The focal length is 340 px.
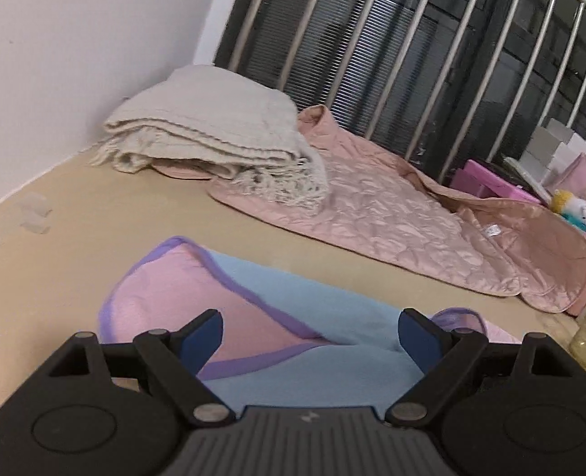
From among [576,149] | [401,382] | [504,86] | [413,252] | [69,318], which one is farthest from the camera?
[504,86]

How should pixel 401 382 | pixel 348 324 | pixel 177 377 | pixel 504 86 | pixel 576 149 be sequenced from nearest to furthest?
pixel 177 377, pixel 401 382, pixel 348 324, pixel 576 149, pixel 504 86

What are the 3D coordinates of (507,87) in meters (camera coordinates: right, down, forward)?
(0.653, -0.461, 0.809)

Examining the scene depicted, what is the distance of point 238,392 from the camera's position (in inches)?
7.73

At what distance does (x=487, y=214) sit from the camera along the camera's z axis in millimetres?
698

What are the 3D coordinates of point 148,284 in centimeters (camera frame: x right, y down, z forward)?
(-12.0, 3.8, 26.2)

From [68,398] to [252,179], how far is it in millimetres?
422

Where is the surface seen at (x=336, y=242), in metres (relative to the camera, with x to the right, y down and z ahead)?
(0.054, 0.006, 0.422)

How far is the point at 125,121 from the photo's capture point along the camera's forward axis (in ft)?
1.351

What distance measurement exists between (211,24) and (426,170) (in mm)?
778

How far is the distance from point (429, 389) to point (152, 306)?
0.228m

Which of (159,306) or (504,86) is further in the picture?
(504,86)

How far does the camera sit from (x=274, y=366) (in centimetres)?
22.1

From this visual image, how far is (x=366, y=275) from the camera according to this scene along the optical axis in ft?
1.279

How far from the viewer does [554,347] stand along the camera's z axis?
7.0 centimetres

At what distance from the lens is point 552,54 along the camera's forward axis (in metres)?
0.731

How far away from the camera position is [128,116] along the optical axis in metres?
0.409

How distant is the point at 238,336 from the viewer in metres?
0.244

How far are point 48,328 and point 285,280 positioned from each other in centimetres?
21.2

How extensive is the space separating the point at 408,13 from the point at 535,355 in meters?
0.965

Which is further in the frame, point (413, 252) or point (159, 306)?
point (413, 252)

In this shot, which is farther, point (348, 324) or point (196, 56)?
point (196, 56)

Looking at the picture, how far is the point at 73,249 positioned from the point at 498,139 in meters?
1.069
